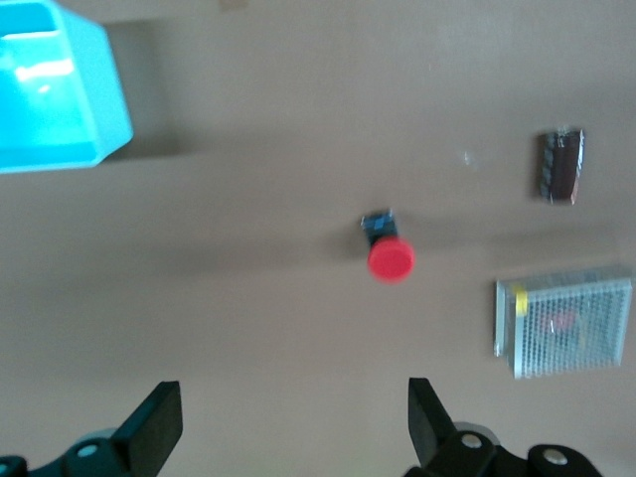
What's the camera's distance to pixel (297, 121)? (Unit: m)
0.342m.
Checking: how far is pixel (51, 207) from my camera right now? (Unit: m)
0.374m.
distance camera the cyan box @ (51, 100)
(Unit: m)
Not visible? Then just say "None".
0.334m.
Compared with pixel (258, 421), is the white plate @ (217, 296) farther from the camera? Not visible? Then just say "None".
None
